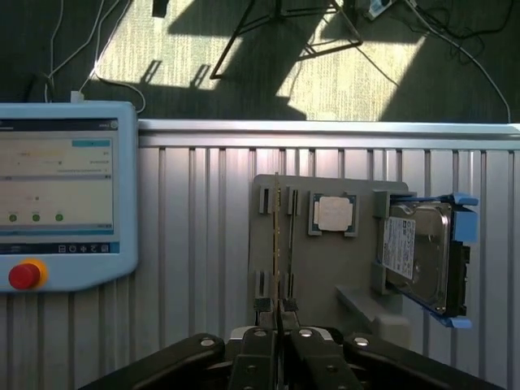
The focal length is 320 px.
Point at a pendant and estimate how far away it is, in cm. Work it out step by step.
Location: (61, 196)
Edge pixels: (69, 102), (69, 291)
Size in the image = 291 − 102 = 189 px
Physical size ≈ 22.7 cm
Depth = focal length × physical size ÷ size in the image = 320 × 22.7 ÷ 189 = 38.4 cm
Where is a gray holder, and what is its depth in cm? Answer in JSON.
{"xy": [325, 276], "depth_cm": 42.2}
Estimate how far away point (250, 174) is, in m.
0.427
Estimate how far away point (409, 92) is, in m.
1.290
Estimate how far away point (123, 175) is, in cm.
38.5
